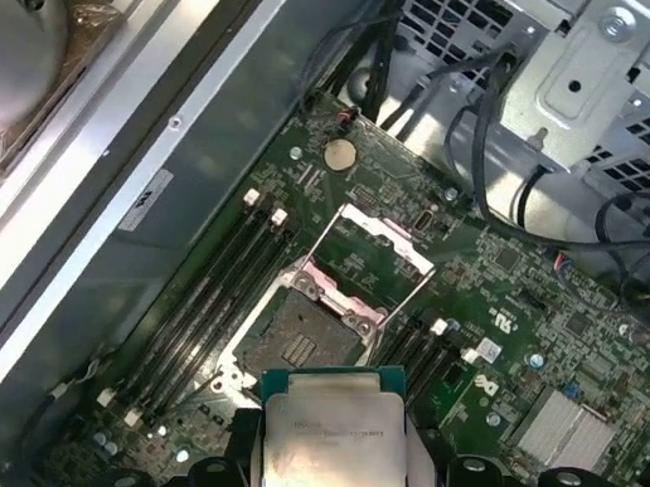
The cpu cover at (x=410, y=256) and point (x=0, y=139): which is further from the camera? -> The more distant is point (x=0, y=139).
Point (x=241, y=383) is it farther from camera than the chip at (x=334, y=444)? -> yes
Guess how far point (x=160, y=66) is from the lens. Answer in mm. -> 342 millimetres, roughly.
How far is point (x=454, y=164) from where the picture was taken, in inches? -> Somewhere near 12.9 inches.
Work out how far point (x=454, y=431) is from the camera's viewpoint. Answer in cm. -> I'd say 30.9 centimetres.
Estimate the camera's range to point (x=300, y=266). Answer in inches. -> Its depth is about 12.2 inches.
